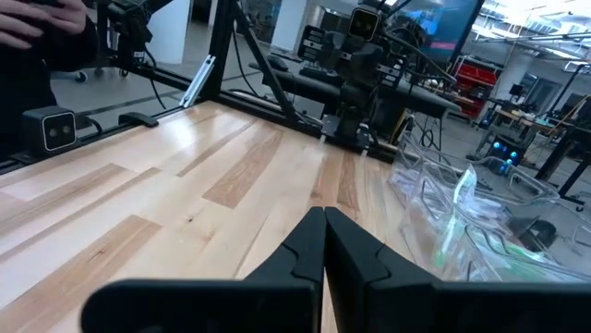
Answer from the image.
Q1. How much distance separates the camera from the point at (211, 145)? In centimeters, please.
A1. 53.1 cm.

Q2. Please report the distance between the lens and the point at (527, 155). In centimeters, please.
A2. 470.4 cm.

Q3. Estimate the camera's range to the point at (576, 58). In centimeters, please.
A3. 414.5 cm.

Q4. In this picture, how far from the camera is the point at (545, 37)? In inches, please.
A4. 164.4 in.

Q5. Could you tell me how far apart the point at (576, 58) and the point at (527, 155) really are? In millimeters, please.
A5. 1458 mm.

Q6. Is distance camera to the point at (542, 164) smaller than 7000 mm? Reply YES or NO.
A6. YES.

